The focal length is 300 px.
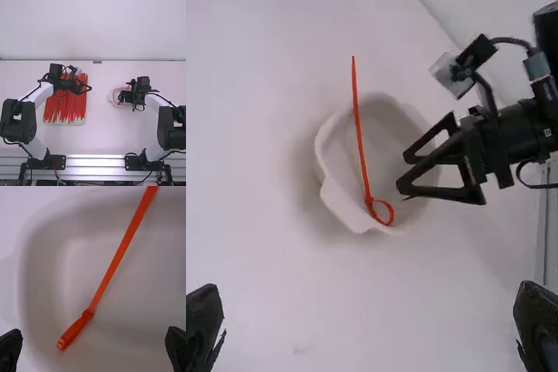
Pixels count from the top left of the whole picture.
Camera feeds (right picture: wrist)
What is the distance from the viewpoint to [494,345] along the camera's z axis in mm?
387

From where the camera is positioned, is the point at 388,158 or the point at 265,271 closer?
the point at 265,271

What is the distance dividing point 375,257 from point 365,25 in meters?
0.43

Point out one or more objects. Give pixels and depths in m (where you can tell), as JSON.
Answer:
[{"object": "tie", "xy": [361, 147]}, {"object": "white bowl", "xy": [326, 182], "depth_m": 0.279}]

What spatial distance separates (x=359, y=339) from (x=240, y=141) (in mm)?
217

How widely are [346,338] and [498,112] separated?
254mm

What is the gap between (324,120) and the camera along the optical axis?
1.224 ft

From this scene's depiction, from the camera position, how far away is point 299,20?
17.03 inches

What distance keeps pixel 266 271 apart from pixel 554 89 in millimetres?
284

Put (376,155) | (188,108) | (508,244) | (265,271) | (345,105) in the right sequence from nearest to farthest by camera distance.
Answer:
(265,271)
(188,108)
(345,105)
(376,155)
(508,244)

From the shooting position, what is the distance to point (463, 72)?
0.27m

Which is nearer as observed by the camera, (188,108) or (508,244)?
(188,108)

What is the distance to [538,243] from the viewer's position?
59.1 cm

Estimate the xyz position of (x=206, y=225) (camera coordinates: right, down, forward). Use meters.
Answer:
(-0.132, 0.031, 0.237)

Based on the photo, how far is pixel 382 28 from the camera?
0.59m

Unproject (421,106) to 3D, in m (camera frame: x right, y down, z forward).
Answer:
(0.088, -0.142, 0.544)

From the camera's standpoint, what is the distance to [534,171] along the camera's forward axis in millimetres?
761

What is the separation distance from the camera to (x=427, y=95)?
1.901 feet
